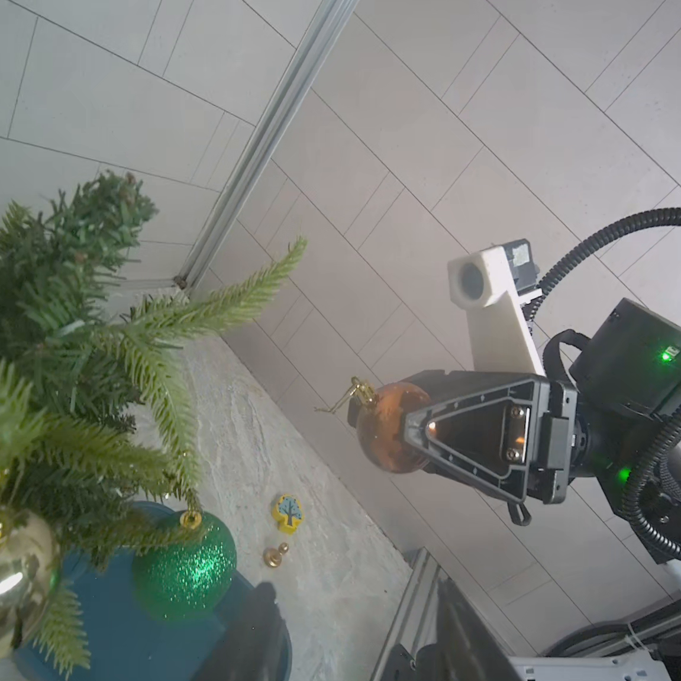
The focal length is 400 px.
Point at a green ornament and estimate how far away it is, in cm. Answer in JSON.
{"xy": [183, 576], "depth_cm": 21.2}
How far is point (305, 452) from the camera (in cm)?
73.7
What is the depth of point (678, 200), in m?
0.532
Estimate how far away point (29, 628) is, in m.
0.154
